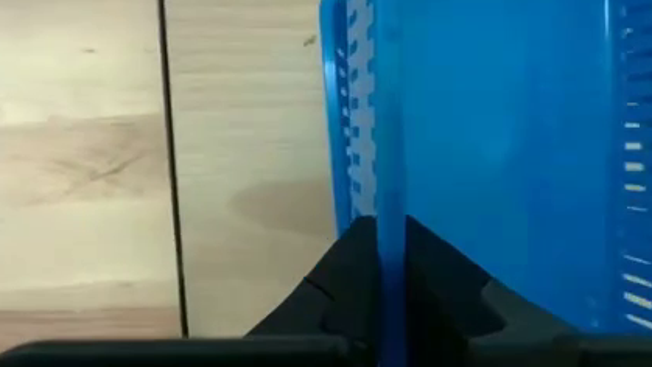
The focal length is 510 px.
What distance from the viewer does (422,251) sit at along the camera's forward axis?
0.09m

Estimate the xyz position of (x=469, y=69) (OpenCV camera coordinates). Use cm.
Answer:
(5.5, -4.4, 19.2)

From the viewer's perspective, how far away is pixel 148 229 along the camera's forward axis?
0.27 meters

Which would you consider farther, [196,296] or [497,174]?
[196,296]

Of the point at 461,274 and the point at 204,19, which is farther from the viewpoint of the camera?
the point at 204,19

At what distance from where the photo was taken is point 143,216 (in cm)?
27.1

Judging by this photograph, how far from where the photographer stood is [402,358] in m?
0.09

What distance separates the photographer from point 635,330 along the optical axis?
8.10 inches

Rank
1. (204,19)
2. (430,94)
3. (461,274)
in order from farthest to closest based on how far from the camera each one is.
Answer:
(204,19) → (430,94) → (461,274)

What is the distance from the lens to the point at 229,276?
243 millimetres

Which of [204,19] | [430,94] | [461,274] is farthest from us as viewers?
[204,19]

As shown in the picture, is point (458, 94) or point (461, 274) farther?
point (458, 94)

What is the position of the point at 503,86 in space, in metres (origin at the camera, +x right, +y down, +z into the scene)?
(0.070, -0.038, 0.195)

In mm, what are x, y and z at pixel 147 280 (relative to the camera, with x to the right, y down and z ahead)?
(-95, 52, 273)

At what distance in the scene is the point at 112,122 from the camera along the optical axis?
0.880 feet

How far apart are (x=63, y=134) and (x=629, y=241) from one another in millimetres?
279

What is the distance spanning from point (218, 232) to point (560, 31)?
0.17 metres

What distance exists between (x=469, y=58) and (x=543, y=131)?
0.143ft

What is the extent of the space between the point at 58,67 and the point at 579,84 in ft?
0.84

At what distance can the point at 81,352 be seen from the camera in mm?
36

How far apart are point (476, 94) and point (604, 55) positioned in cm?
5.9

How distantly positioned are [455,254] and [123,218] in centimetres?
22.7

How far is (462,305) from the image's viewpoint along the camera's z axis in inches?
2.65
